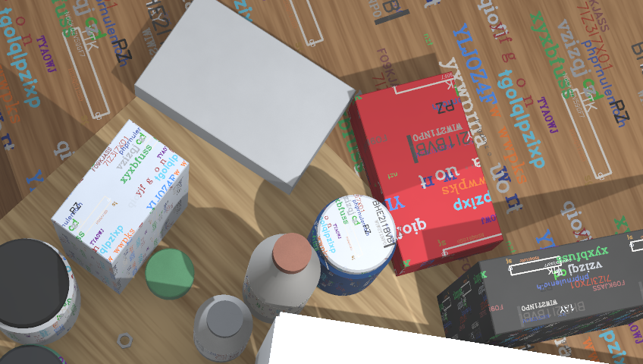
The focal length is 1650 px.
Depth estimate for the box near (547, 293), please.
approx. 1.31 m
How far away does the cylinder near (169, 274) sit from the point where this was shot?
approx. 1.48 m
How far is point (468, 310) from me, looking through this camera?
approx. 1.38 m
